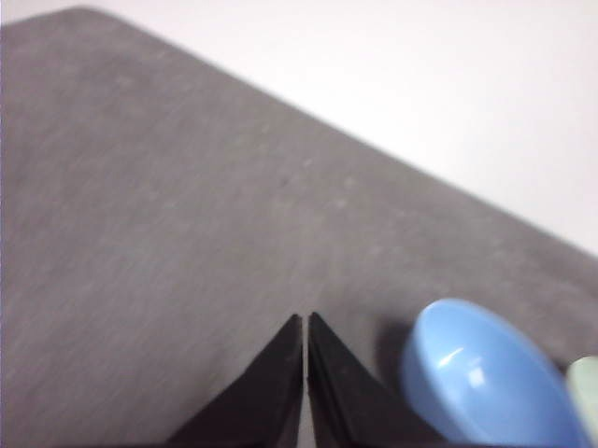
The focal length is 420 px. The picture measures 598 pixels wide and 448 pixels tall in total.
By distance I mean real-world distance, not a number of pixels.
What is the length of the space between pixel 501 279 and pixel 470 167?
0.268 m

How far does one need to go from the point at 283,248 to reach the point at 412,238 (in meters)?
0.215

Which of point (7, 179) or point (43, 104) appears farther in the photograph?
point (43, 104)

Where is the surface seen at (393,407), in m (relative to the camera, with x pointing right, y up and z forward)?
(0.016, -0.032, 0.075)

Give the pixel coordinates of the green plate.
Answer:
[587,393]

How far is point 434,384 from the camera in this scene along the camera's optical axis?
0.262 metres

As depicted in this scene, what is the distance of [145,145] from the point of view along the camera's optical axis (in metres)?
0.405

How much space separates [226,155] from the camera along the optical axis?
0.469 m

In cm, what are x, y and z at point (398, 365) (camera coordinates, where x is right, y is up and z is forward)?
(7.3, -11.2, 33.7)

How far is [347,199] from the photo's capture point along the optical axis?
53.1 cm

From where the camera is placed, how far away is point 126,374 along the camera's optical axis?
0.227 meters

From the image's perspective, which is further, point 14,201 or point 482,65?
point 482,65

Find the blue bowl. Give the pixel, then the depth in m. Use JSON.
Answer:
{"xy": [481, 377], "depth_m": 0.348}

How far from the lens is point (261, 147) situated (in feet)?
1.729

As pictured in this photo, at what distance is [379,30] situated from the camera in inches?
25.45

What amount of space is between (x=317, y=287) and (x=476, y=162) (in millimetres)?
522

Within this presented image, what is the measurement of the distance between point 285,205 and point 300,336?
34.3cm

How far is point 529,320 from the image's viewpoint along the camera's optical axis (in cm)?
51.6

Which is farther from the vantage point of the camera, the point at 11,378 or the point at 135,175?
the point at 135,175
